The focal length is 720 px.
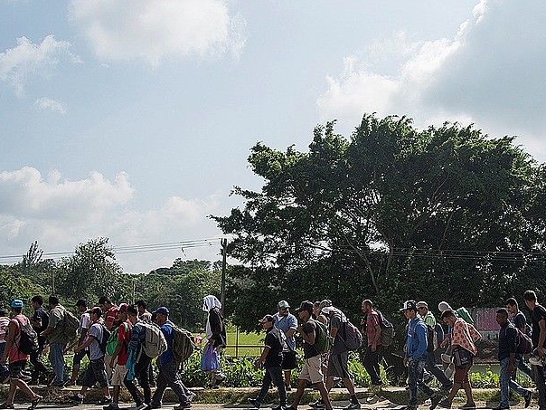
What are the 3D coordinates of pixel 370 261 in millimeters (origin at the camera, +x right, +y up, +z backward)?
(5147, -2963, -37717)

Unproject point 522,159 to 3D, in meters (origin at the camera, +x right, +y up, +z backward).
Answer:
(13.99, 2.52, -39.26)

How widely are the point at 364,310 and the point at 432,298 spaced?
20698mm

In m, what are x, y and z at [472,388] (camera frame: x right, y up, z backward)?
(4.35, -4.01, -15.43)

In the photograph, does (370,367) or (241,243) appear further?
(241,243)

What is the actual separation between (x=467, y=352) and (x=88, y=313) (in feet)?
25.9

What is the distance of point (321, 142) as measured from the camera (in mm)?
38674

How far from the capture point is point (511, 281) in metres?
36.9

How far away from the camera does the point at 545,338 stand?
11.5m

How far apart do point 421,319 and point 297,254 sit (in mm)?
25267

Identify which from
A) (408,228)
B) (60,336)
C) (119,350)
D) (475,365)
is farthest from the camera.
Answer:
(408,228)

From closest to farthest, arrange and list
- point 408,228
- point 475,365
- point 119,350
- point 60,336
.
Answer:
point 119,350
point 60,336
point 475,365
point 408,228

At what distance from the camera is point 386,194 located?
35.9 m

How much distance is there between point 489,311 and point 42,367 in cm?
2237

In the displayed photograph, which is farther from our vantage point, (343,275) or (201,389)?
(343,275)

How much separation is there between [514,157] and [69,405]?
98.0 feet

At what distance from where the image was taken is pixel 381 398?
14.1 meters

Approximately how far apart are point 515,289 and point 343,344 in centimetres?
2589

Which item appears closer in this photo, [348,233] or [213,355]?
[213,355]

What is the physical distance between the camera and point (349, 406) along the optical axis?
43.1 feet

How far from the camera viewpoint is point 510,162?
3725 cm

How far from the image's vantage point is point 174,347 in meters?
13.3

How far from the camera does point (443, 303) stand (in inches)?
530
